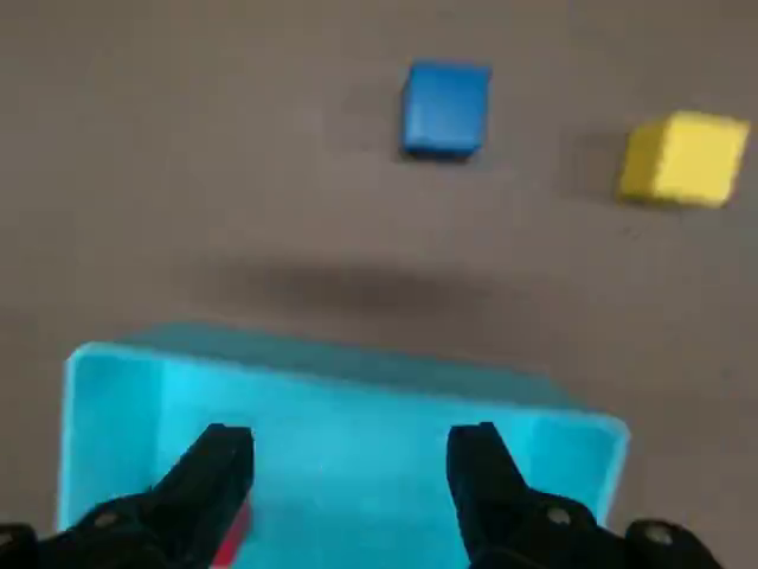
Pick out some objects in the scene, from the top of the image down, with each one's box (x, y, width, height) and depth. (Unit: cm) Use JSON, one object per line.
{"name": "blue cube", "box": [402, 60, 88, 98], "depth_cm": 28.0}
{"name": "yellow cube", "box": [619, 111, 131, 96], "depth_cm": 28.7}
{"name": "light blue plastic bin", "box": [58, 325, 571, 244], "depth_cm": 36.4}
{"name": "red block", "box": [212, 497, 40, 72], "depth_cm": 35.3}

